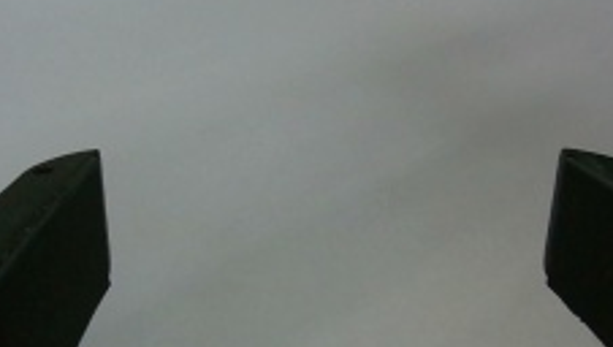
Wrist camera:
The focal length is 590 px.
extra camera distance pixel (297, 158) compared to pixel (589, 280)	184mm
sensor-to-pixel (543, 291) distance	262mm
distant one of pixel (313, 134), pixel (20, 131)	pixel (313, 134)
